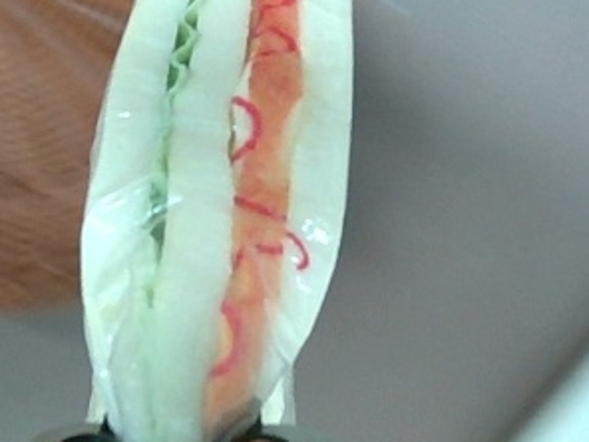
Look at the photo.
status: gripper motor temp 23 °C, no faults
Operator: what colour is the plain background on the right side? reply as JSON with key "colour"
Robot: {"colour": "grey"}
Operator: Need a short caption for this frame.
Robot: Plastic-wrapped sandwich at the gripper
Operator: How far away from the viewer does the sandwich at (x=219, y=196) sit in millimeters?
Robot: 144 mm
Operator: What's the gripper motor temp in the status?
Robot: 23 °C
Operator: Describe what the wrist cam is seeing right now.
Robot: A wrapped sandwich fills much of the left and centre of the view, in clear plastic, with pale bread, a green frilly layer and an orange-red filling with red squiggles. Dark gripper tips show at the bottom edge. Behind it are a brown surface on the left and a plain grey one on the right.
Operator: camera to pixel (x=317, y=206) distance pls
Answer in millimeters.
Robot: 149 mm
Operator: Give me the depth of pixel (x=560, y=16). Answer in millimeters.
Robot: 297 mm
